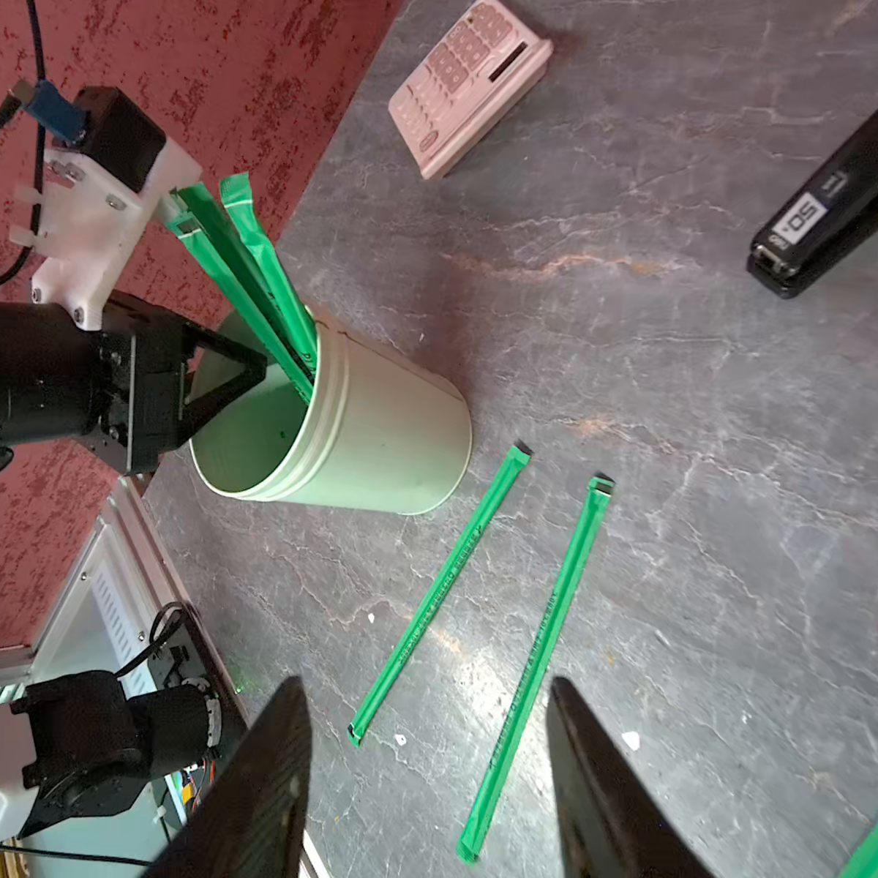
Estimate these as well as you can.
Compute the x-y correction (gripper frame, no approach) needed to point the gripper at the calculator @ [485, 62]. 4.0 centimeters right / 15.6 centimeters up
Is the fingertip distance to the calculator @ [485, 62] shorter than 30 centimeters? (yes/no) no
